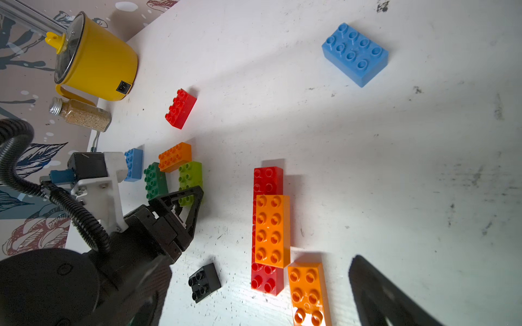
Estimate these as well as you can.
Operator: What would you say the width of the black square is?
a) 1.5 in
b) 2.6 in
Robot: a
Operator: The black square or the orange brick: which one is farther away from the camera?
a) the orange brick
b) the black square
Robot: b
